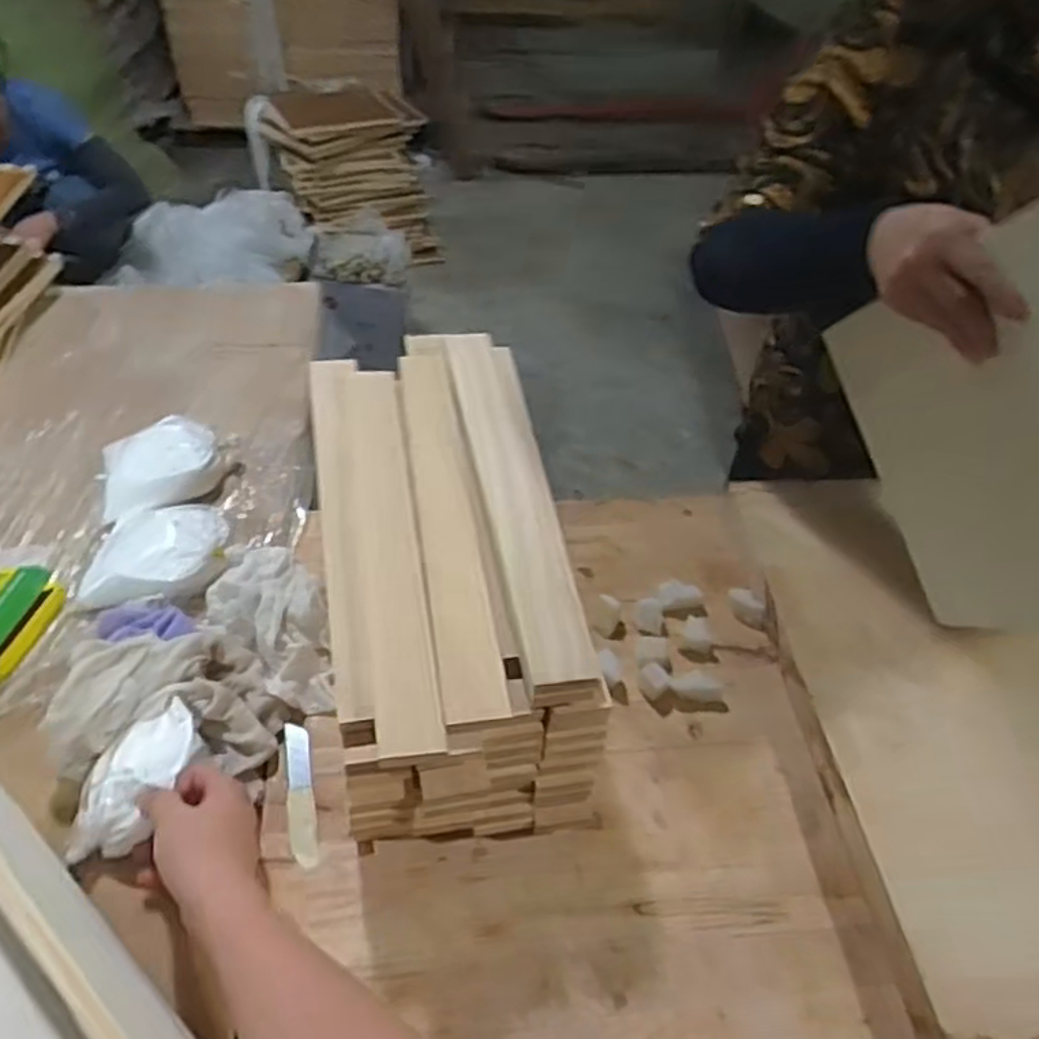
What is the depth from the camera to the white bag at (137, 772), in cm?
59.9
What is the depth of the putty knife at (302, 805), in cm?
62.9
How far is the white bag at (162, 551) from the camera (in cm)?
75.3
